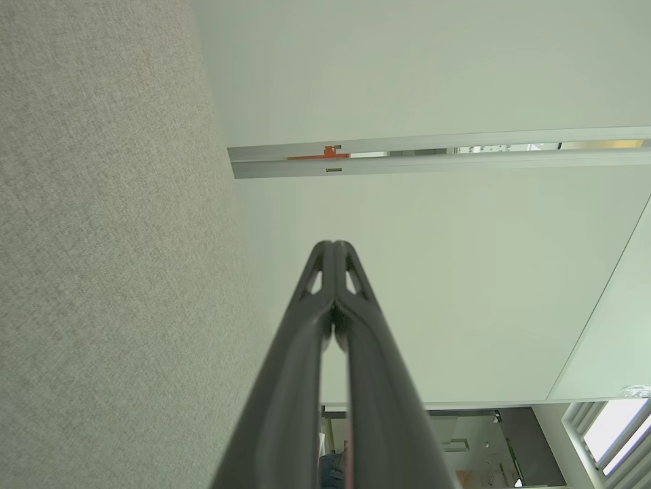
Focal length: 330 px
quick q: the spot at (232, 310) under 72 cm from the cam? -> yes
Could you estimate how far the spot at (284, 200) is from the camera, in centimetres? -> Its depth is about 80.7 cm.
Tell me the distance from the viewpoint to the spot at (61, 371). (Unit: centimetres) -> Around 16.7 cm.
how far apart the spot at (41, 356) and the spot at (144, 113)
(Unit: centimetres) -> My estimate is 17.0 cm.
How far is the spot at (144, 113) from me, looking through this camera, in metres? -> The depth is 0.235 m.
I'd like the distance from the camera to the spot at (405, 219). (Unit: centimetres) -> It's about 82.1 cm away.
